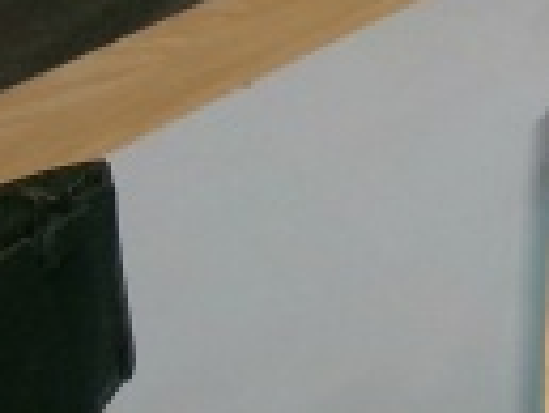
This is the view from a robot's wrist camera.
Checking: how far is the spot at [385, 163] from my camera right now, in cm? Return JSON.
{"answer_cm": 33.0}

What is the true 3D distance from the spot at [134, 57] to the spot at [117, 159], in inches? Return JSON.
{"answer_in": 3.8}

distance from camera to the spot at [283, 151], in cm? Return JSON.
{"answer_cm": 34.5}

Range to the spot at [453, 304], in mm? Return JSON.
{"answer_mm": 279}

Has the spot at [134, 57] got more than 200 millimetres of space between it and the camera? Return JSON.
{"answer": true}

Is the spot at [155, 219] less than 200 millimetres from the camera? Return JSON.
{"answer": false}

